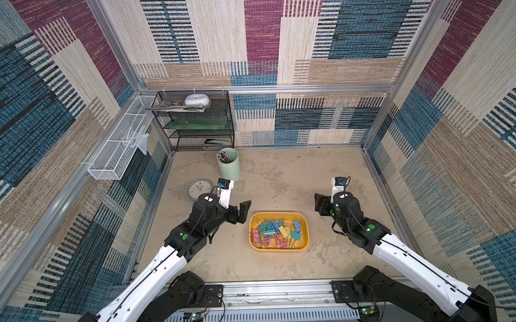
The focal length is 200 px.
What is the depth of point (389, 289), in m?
0.584
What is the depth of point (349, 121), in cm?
113.4
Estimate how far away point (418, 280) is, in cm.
46.3
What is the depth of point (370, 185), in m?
1.066
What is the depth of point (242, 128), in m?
1.167
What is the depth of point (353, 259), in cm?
83.5
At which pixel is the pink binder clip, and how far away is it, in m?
(255, 234), 0.866 m
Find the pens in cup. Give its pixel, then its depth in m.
(222, 156), 0.955 m
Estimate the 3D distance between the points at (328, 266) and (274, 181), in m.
0.460
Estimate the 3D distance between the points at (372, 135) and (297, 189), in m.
0.573
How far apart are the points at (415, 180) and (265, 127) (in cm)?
75.7
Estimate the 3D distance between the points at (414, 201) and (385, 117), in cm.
45.3
